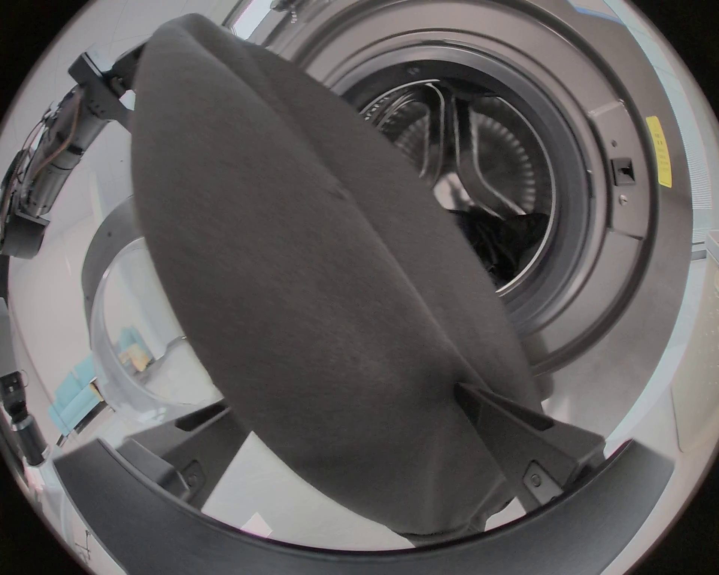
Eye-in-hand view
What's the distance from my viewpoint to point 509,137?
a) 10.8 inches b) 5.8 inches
a) 10.8 inches
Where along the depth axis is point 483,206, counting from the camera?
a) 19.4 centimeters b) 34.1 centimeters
b) 34.1 centimeters
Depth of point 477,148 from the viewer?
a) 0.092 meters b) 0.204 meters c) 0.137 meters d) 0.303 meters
d) 0.303 meters
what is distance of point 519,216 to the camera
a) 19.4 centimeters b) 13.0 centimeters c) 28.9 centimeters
c) 28.9 centimeters
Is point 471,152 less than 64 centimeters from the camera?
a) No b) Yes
b) Yes
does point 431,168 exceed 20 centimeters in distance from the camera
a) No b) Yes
b) Yes
